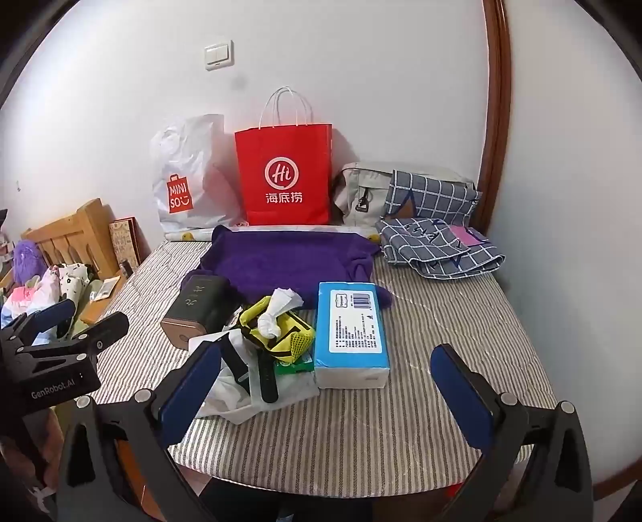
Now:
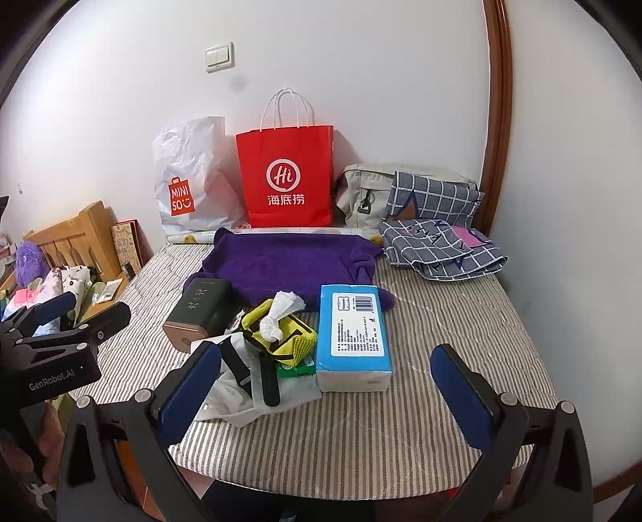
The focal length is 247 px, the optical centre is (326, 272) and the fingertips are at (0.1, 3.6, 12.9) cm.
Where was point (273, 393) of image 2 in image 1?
[271, 390]
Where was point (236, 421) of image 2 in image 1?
[234, 417]
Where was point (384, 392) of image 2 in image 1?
[382, 389]
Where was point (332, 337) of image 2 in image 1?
[330, 334]
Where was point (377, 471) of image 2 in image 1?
[375, 468]
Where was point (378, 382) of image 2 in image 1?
[376, 378]
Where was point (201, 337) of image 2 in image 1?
[199, 334]
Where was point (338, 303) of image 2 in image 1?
[336, 300]
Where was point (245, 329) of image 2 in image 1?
[243, 326]
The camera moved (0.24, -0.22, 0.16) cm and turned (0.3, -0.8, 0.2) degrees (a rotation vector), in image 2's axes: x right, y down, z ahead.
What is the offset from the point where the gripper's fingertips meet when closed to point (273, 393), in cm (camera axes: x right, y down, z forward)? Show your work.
In image 1: (271, 390)
Lens distortion: too large to triangulate
Estimated depth ≈ 27.3 cm
Right of the camera ≈ -6.5 cm
Down from the camera ≈ 14.8 cm
Offset = (right, down, depth) - fingertips = (-6.5, 14.8, 27.3) - (0.1, 3.6, 12.9) = (-6.6, 11.2, 14.4) cm
Would the fingertips close on that exact spot? no
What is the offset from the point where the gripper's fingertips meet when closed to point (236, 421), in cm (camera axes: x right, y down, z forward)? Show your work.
In image 1: (234, 417)
Lens distortion: too large to triangulate
Estimated depth ≈ 24.7 cm
Right of the camera ≈ -10.9 cm
Down from the camera ≈ 18.0 cm
Offset = (right, down, depth) - fingertips = (-10.9, 18.0, 24.7) - (0.1, 3.6, 12.9) = (-11.0, 14.4, 11.8) cm
Would the fingertips close on that exact spot? no
